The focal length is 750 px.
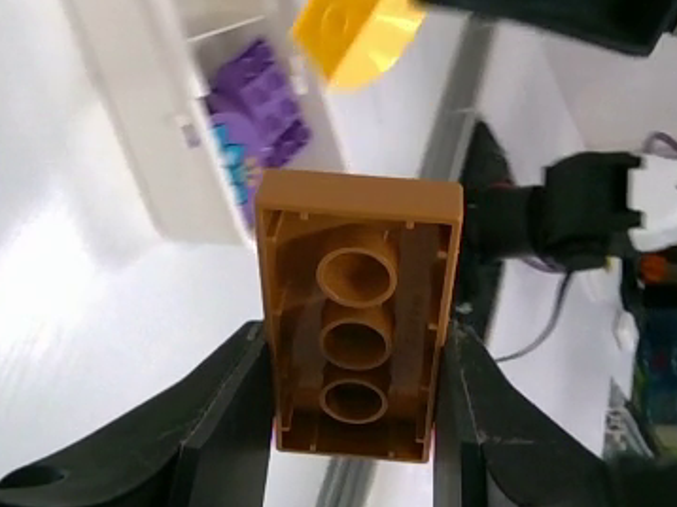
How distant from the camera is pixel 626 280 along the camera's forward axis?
107.8 centimetres

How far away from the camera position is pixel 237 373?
0.116 m

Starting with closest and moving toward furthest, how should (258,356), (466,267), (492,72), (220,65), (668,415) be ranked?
(258,356), (220,65), (466,267), (492,72), (668,415)

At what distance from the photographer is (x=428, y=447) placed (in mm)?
147

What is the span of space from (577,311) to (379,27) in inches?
29.47

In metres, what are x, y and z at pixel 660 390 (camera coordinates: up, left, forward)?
(-0.768, -1.806, 4.067)

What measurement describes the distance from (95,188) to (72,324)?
0.063 m

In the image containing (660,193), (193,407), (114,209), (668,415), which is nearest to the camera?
(193,407)

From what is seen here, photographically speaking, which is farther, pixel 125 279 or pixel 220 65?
pixel 220 65

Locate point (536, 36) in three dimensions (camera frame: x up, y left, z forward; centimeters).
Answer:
(24.1, -22.0, 81.9)

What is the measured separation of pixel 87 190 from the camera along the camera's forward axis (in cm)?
34.4

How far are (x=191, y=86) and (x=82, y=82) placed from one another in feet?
0.201

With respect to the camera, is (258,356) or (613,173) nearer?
(258,356)

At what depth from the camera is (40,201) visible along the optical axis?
12.77 inches

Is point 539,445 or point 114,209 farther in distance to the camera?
point 114,209

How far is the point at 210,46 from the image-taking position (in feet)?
1.314

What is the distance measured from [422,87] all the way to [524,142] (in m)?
0.205

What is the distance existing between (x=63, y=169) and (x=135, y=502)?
0.954ft

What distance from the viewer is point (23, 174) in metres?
0.319

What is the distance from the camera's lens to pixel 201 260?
39.9 cm

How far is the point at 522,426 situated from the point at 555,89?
837mm

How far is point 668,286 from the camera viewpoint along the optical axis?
161.53 inches

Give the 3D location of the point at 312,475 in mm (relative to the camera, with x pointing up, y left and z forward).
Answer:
(-139, 16, 465)
